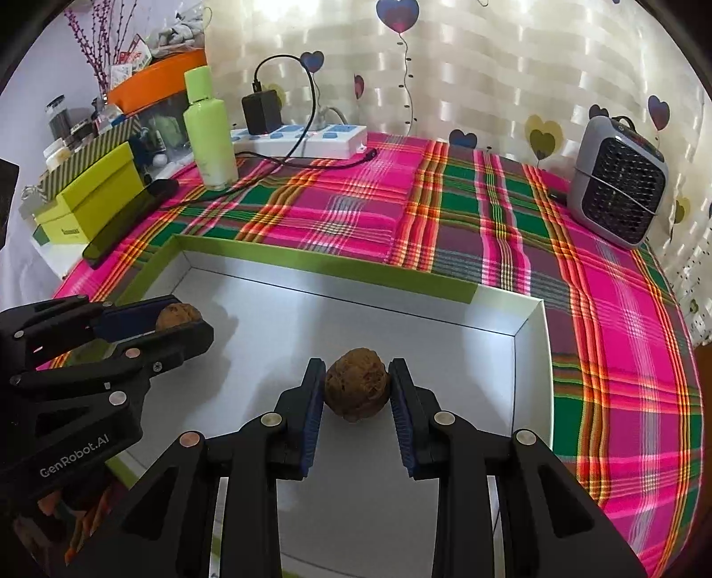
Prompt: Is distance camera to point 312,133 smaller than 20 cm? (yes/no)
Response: no

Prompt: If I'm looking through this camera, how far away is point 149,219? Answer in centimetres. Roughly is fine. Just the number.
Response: 26

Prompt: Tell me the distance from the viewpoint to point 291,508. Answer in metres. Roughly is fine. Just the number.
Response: 0.09

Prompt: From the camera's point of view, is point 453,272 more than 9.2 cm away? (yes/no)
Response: yes

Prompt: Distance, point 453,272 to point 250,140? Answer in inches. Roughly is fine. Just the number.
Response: 13

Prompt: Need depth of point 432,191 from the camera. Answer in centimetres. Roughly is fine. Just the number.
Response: 25

